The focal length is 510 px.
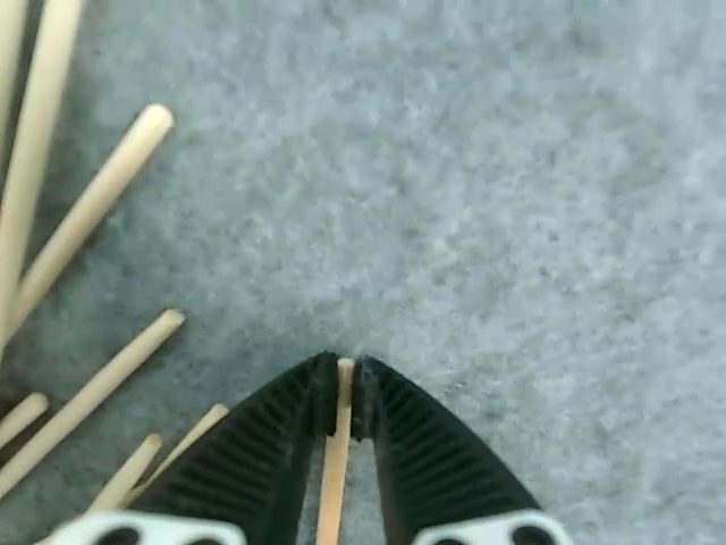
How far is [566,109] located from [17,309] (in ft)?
0.419

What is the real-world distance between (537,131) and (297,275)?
0.058 metres

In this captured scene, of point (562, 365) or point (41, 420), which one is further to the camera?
point (41, 420)

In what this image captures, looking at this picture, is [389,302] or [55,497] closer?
[389,302]

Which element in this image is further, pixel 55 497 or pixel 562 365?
pixel 55 497

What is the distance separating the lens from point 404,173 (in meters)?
0.103

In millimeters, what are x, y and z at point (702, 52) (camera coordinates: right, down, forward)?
(58, -39, 90)

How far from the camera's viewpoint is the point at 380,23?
0.094 m

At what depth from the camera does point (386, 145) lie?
0.332ft

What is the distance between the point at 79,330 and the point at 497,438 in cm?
10.4

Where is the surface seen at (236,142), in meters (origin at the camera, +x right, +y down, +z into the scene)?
(-0.029, -0.027, 0.105)

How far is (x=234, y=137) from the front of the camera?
0.342 feet

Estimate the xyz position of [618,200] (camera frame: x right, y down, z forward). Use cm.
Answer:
(4.8, -1.4, 10.1)

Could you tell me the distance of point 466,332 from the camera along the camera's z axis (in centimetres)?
11.4

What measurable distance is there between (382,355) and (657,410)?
0.063 metres

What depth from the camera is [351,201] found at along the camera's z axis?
106 mm

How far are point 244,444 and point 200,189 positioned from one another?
0.053 metres

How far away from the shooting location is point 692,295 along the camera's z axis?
0.107 meters

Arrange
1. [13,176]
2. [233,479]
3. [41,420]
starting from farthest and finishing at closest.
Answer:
[41,420]
[13,176]
[233,479]

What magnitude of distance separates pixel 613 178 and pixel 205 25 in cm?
8.3

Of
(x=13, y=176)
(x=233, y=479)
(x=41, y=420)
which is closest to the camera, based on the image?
(x=233, y=479)

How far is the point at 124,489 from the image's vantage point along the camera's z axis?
0.137 m

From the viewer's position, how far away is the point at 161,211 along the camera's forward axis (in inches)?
4.40
